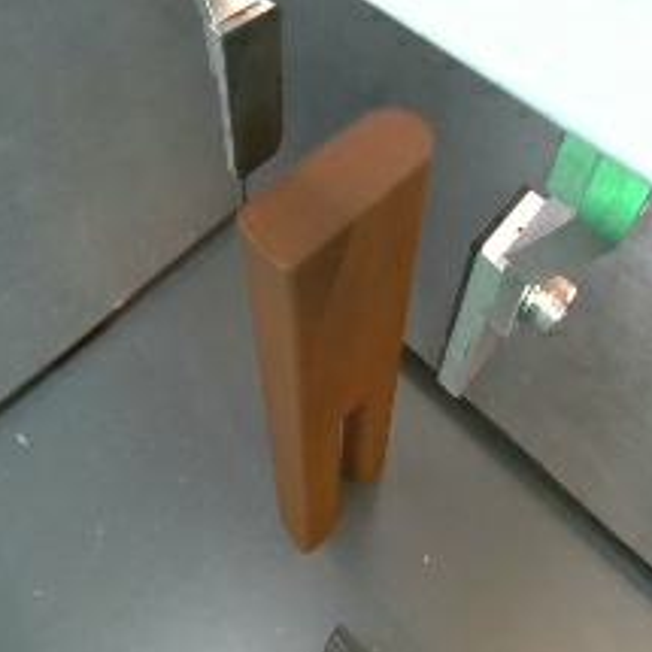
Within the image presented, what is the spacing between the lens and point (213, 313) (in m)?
0.309

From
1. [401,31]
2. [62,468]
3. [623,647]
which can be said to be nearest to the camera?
[623,647]

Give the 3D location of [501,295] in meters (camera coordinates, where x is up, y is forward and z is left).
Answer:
(0.005, 0.109, -0.040)

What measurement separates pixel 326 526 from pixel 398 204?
13.7 cm

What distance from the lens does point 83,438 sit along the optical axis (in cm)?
26.4

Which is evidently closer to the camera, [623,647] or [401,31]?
[623,647]

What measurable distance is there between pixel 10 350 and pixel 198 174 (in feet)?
0.472

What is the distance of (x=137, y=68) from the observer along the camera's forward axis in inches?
12.15

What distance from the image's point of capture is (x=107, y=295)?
29.8cm

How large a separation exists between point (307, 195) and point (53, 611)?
0.659 feet

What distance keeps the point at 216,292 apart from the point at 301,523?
0.148 metres

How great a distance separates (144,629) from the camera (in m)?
0.216

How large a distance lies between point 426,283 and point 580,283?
79 mm

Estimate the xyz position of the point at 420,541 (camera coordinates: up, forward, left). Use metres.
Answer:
(-0.081, 0.236, -0.047)

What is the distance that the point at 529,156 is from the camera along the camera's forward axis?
0.831 feet

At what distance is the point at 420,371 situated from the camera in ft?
0.937

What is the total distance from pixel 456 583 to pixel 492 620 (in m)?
0.019

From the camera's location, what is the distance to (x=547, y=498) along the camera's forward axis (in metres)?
0.246

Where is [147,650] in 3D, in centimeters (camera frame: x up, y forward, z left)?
(-11.2, 21.2, 8.2)

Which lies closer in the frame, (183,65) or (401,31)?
(401,31)

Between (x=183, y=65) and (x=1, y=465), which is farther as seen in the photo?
(x=183, y=65)

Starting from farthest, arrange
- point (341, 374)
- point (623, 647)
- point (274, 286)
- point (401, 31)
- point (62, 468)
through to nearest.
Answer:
1. point (401, 31)
2. point (62, 468)
3. point (623, 647)
4. point (341, 374)
5. point (274, 286)

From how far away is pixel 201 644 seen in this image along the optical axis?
0.213 metres
